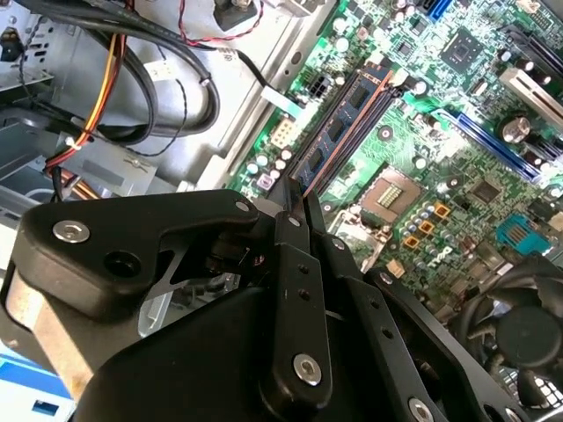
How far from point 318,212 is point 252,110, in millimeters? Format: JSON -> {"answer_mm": 149}
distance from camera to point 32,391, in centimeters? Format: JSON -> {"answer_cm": 16.0}
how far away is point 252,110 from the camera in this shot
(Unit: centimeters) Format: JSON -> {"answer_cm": 26.5}
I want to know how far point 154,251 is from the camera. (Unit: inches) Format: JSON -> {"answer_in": 2.9}
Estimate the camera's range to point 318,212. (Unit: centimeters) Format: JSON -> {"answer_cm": 14.3}
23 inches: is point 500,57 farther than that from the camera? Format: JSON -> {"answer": false}
